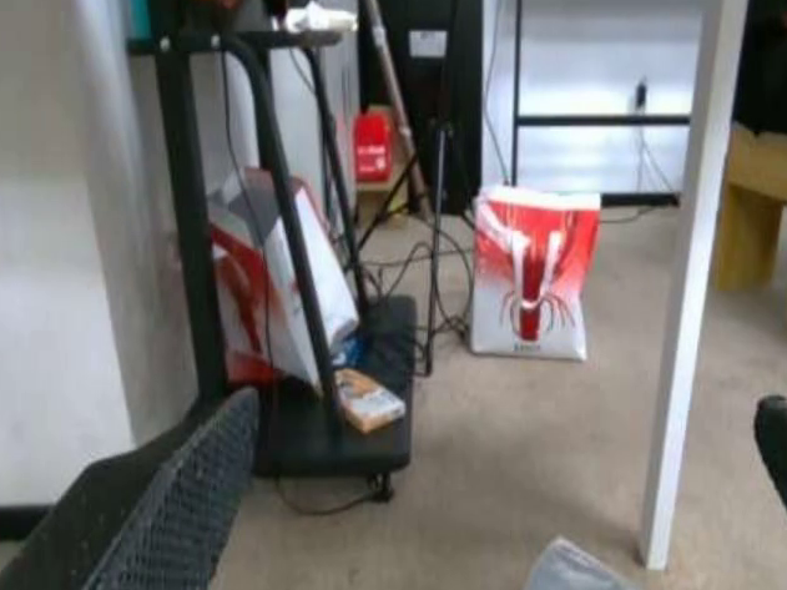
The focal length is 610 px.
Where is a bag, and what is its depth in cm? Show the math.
Pixel: (535, 238)
Opposite edges: (475, 269), (585, 276)
Size in pixels = √((585 − 475)² + (276 − 269)²) = 110 px
Actual size ≈ 27.2 cm
Distance = focal length × actual size / size in pixels = 610 × 27.2 / 110 = 150.8 cm
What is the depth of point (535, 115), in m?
2.658
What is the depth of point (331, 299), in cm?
117.2
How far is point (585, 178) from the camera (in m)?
2.946
